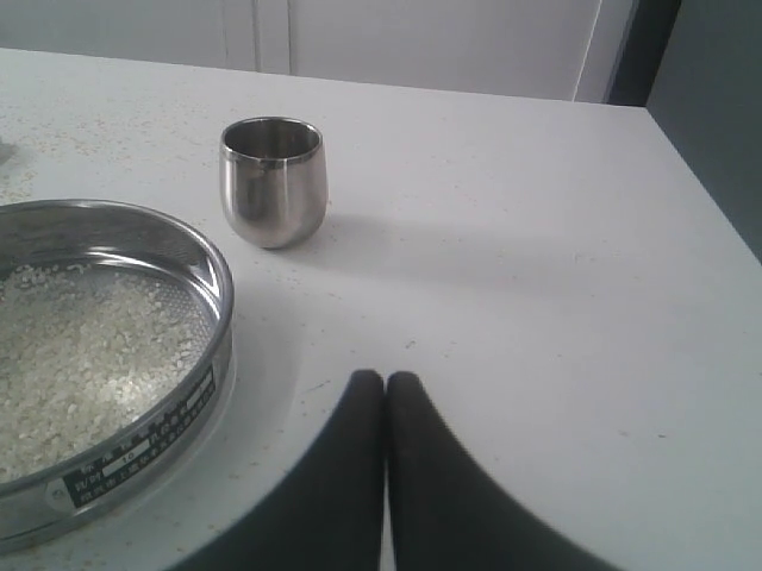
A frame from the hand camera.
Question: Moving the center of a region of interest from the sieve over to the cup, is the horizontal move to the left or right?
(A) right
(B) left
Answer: (A)

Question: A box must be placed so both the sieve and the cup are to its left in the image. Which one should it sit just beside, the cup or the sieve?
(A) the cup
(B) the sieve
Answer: (A)

